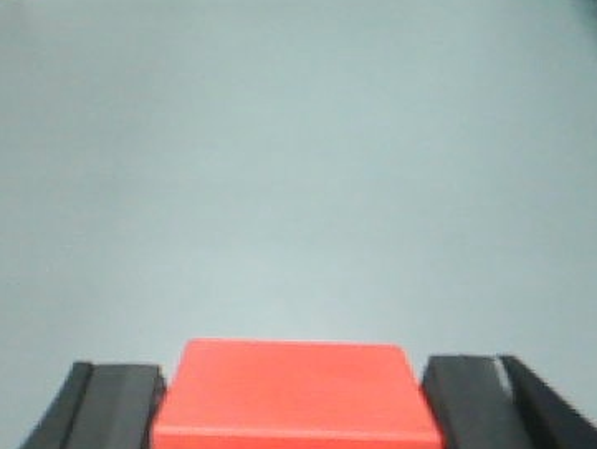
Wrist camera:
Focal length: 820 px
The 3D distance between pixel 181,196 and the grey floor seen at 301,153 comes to 0.9 ft.
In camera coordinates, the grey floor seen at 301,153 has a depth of 5.8 ft.
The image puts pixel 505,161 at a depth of 5.7 ft.
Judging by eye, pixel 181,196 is 5.5 ft from the camera.
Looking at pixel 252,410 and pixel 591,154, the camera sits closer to pixel 252,410.
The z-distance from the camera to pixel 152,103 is 6.3 ft.
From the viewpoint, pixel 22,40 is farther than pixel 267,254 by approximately 1.9 ft.
